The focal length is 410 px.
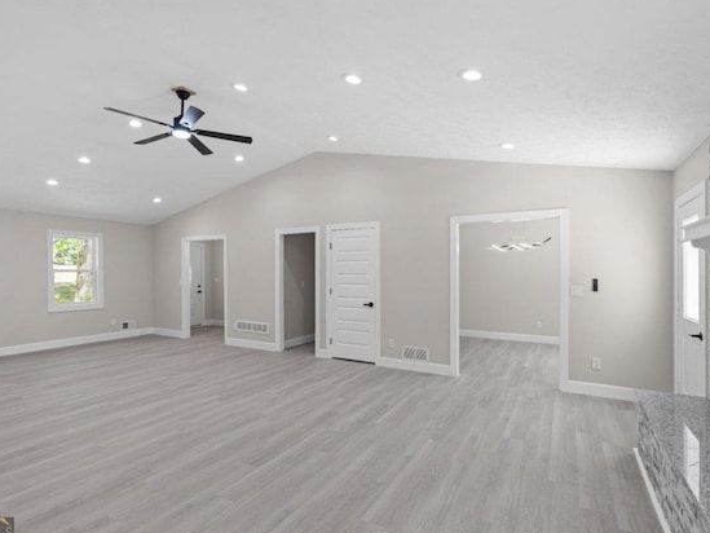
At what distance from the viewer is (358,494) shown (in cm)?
260

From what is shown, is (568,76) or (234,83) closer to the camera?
(568,76)

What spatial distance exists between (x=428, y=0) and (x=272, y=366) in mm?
5071

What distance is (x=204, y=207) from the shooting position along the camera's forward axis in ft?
26.4

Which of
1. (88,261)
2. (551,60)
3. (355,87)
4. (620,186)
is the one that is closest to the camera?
(551,60)

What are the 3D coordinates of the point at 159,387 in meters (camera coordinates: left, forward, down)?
(2.39, 4.91, 1.48)

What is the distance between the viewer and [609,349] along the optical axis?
461cm

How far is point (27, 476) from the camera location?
277 cm

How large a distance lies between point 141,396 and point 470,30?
4725 millimetres

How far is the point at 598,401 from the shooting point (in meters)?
4.49

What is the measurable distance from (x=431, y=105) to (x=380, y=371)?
3.60 m

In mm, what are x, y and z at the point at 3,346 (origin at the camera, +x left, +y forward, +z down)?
(5991, 6774, 1354)

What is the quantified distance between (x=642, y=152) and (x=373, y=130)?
2627 mm

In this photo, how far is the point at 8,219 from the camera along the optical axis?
22.6ft

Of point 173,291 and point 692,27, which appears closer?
point 692,27

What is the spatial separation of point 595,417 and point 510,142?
2.86 m

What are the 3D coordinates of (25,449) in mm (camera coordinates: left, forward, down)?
(2652, 3198, 1471)

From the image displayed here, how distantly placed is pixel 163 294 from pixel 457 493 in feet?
26.2

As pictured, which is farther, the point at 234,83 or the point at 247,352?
the point at 247,352

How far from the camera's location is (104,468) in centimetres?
289

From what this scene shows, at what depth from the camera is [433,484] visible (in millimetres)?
2745

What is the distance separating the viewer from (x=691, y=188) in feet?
11.9

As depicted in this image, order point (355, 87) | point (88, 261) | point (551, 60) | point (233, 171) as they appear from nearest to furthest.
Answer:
point (551, 60) < point (355, 87) < point (233, 171) < point (88, 261)
